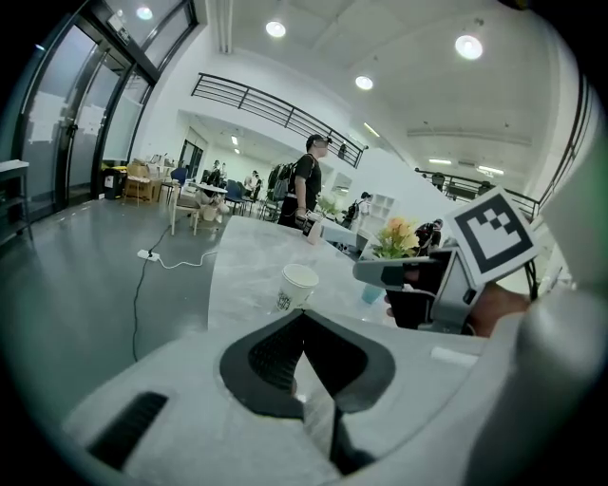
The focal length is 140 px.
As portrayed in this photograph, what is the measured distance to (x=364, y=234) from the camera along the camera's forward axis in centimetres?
379.7

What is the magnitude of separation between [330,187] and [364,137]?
2.539m

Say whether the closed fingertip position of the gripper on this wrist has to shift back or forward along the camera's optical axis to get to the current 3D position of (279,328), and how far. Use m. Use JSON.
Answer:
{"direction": "back", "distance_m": 0.033}

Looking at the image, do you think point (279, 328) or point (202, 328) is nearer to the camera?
point (279, 328)

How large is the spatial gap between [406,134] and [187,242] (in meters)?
8.095

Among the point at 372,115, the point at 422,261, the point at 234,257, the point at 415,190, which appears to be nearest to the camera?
the point at 422,261

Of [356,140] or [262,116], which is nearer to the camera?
[262,116]

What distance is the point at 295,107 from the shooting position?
3.504m

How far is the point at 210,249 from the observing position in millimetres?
1660

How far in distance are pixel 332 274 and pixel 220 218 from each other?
9.628 ft

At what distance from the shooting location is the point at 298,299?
0.843 ft

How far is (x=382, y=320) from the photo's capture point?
351mm

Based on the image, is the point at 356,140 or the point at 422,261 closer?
the point at 422,261

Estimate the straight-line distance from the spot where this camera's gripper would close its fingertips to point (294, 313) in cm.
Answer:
2.0

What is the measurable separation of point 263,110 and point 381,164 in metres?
3.949

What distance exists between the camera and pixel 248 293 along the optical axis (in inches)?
11.38

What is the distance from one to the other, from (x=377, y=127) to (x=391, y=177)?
259.0 centimetres

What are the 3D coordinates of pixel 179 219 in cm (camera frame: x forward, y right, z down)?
(196.2, -210.6, -32.3)

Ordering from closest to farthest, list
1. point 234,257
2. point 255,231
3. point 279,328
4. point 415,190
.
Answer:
point 279,328, point 234,257, point 255,231, point 415,190

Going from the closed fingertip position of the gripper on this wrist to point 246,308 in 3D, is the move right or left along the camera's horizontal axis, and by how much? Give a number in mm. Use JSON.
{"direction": "left", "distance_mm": 119}

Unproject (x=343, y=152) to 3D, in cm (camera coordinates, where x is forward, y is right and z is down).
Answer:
(466.6, 143.8, -315.8)

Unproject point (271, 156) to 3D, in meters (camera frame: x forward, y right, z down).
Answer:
(4.696, -1.179, -2.994)

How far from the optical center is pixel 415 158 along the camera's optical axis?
5.029 meters

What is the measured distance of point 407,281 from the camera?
0.371 ft

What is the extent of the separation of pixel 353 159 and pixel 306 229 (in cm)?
537.7

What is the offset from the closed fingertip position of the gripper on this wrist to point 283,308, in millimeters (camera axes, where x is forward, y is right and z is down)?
(159, -49, 85)

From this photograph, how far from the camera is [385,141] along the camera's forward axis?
15.495ft
